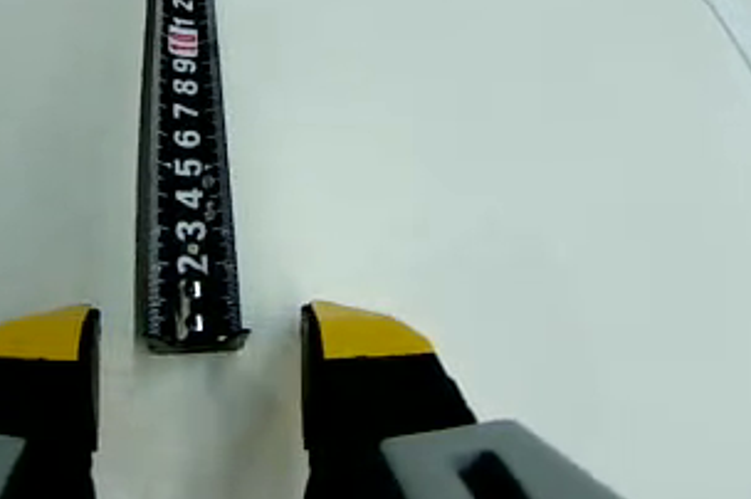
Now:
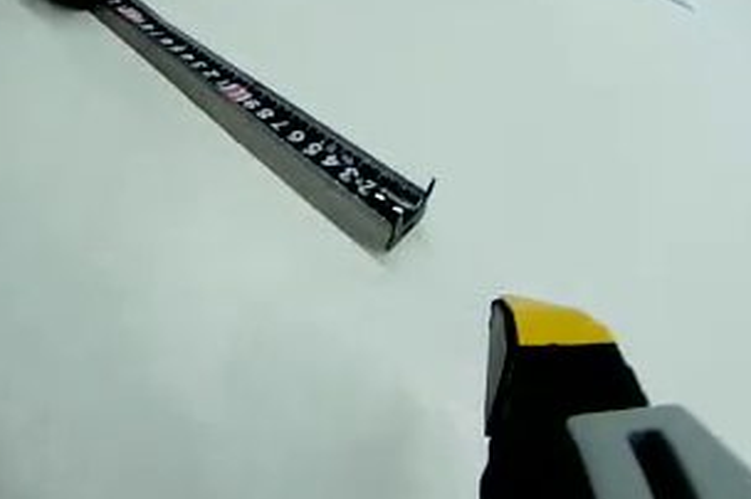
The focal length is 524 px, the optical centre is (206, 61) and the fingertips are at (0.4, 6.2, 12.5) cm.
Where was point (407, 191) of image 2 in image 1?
[225, 307]
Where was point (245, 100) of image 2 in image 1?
[183, 56]
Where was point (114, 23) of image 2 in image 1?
out of view
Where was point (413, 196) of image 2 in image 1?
[226, 319]
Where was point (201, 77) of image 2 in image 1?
[167, 4]
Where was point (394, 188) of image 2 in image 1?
[215, 292]
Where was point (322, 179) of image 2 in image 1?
[157, 210]
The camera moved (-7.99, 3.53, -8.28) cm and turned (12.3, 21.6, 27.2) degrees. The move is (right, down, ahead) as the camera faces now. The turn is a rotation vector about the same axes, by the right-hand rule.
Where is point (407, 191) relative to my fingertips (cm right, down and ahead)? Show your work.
In image 1: (225, 307)
Lens distortion: large, but it mostly cancels out here
Without the rotation = (225, 307) rotated by (-12.3, -21.6, -27.2) degrees = (178, 470)
Parallax in y = 470 - 191 = 279 px
Pixels from centre = 470 - 61 = 409 px
Depth = (focal length * move down - pixels from centre * move ahead) / parallax = (524 * 3.53 - 409 * (-8.28)) / 279 = (1849.72 - (-3386.52)) / 279 = 5236.24 / 279 = 18.8 cm
Right of the camera ≈ 7.8 cm
Down from the camera ≈ 5.0 cm
Offset = (right, down, depth) - fingertips = (7.8, 5.0, 18.8) - (0.4, 6.2, 12.5) = (7.4, -1.2, 6.3) cm
Would the fingertips close on that exact spot? no
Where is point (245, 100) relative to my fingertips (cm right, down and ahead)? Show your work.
In image 1: (183, 56)
Lens distortion: small
Without the rotation = (183, 56) rotated by (-12.3, -21.6, -27.2) degrees = (5, 235)
Parallax in x = 5 - 245 = -240 px
Pixels from centre = 5 - 206 = -201 px
Depth = (focal length * move right - pixels from centre * move ahead) / parallax = (524 * (-7.99) - (-201) * (-8.28)) / (-240) = (-4186.76 - 1664.28) / (-240) = -5851.04 / (-240) = 24.4 cm
Right of the camera = (x - centre x) * depth / focal length = (245 - 206) * 24.4 / 524 = 1.8 cm
Down from the camera = (y - centre y) * depth / focal length = (100 - 61) * 24.4 / 524 = 1.8 cm
Offset = (right, down, depth) - fingertips = (1.8, 1.8, 24.4) - (0.4, 6.2, 12.5) = (1.4, -4.4, 11.9) cm
Would the fingertips close on that exact spot? no
